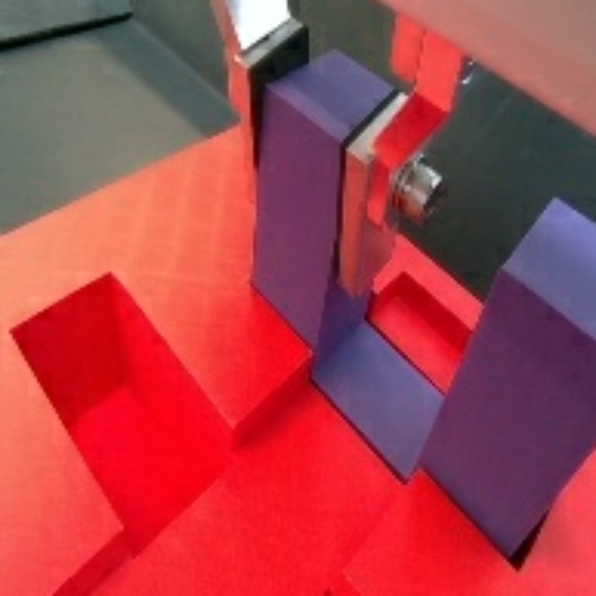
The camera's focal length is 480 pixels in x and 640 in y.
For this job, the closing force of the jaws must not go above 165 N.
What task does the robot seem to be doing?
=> It seems to be fitting a purple piece into a red slotted base or lifting it out.
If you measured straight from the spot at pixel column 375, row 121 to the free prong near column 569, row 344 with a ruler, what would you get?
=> 62 millimeters
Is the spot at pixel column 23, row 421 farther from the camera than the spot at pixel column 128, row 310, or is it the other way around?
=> the spot at pixel column 128, row 310
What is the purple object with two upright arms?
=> It is a U-shaped block.
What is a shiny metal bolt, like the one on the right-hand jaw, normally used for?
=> It is normally used to fasten parts together.
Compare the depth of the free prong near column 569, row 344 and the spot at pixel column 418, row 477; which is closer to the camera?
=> the free prong near column 569, row 344
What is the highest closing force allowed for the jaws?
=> The highest closing force allowed is 165 N.
